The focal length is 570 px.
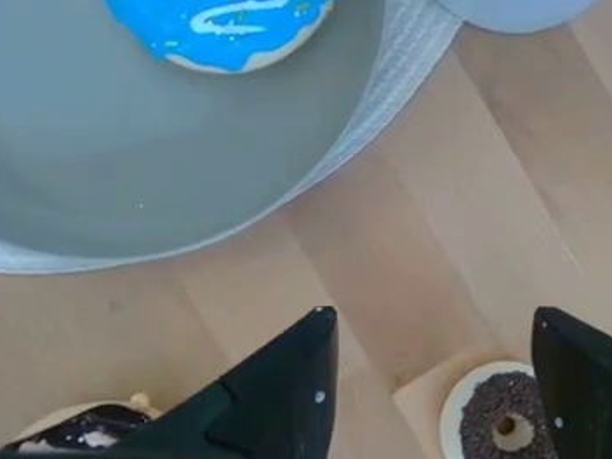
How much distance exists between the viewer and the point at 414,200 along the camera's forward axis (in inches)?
8.10

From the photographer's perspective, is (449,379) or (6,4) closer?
(449,379)

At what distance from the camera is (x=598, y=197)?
199 millimetres

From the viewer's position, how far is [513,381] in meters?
0.192

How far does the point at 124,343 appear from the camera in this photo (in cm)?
21.8

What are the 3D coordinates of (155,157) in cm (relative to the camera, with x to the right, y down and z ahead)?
(-5.5, -2.7, 22.1)

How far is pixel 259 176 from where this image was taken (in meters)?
0.213

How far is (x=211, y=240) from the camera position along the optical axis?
0.202 m

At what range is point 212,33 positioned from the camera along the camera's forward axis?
0.189m

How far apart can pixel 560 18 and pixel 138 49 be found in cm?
15.9

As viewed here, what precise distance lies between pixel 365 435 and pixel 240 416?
0.507 ft

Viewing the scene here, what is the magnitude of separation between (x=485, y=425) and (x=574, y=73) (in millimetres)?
136

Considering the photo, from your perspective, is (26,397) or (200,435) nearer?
(200,435)

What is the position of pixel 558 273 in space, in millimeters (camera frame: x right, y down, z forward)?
(94, 17, 198)

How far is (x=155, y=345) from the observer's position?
217 millimetres

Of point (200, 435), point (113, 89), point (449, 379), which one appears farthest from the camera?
point (113, 89)

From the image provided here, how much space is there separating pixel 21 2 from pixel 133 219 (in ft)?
0.305
